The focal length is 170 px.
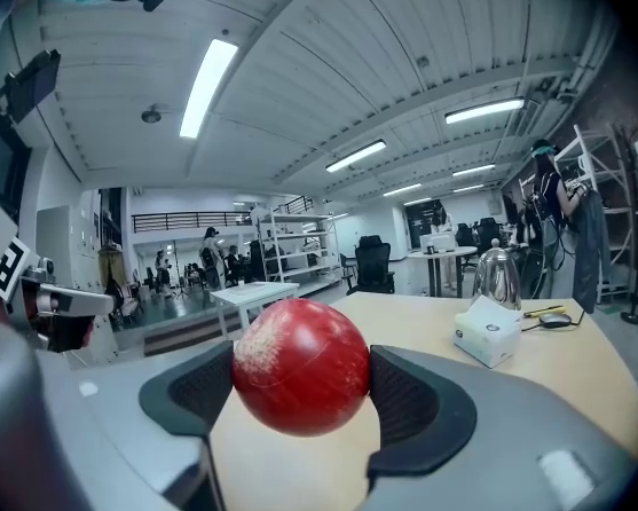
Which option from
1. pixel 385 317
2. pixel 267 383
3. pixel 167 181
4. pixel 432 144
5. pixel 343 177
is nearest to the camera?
pixel 267 383

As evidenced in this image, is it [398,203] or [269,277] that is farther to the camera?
[398,203]

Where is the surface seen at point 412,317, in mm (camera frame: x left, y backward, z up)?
(-327, -547, -212)

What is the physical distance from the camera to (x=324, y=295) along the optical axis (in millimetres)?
3792

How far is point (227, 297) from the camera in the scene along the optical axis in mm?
1317

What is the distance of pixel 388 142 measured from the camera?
2967 millimetres

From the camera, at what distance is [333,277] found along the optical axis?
416.5cm

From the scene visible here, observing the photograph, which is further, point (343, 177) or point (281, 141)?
point (343, 177)

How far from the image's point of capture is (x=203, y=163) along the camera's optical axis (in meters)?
2.45

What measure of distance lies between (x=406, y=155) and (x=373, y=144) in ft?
5.61

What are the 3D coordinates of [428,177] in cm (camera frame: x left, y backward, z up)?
(-338.7, -467.0, 239.4)

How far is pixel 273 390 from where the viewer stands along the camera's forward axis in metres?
0.07

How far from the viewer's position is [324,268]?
4423mm

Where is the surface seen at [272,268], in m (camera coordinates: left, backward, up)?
(1.050, -3.773, -0.294)

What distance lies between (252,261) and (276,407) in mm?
4044

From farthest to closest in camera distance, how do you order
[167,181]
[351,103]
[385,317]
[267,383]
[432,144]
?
[432,144], [167,181], [351,103], [385,317], [267,383]

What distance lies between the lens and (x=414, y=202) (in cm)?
511.4

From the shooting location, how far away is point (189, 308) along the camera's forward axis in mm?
2631

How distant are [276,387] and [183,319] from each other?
3.18 m

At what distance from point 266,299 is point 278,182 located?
3214 mm

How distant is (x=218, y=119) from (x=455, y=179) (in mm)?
6227

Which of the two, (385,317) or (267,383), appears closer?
(267,383)

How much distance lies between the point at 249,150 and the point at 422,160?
366.0 centimetres
